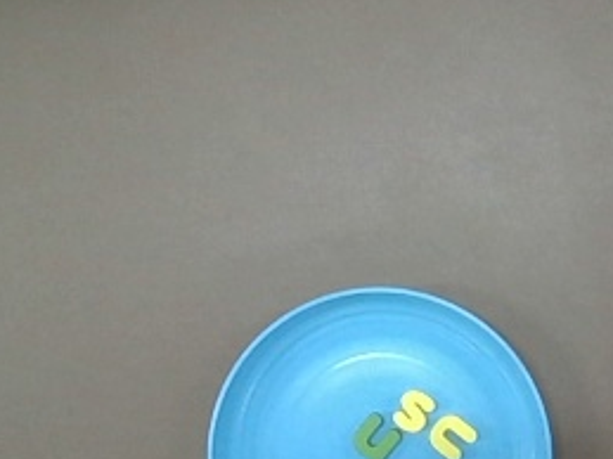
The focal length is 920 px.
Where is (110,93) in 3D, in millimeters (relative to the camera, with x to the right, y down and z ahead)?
(-116, -81, 586)

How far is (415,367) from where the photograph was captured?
534 millimetres

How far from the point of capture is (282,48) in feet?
1.86

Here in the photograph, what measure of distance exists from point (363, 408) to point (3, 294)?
9.10 inches

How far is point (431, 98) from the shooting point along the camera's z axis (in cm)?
55.0

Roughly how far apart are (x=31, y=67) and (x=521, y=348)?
1.125ft

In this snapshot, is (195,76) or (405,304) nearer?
(405,304)

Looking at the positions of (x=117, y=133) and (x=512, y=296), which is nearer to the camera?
(x=512, y=296)

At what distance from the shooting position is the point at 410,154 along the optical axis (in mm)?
550

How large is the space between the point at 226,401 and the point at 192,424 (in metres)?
0.04

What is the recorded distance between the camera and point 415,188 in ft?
1.80

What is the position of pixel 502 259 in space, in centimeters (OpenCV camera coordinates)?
(11.7, 1.8, 53.5)

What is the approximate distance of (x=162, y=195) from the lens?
57.6 centimetres

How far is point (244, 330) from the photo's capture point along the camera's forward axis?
56.1cm

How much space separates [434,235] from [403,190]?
3.3cm

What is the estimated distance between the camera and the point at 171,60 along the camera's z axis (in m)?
0.58

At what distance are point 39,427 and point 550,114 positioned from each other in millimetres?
362

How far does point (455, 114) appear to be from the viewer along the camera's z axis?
54.6 centimetres

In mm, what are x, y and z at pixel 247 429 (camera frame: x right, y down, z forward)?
(-34, 118, 545)

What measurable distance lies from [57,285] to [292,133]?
170 mm
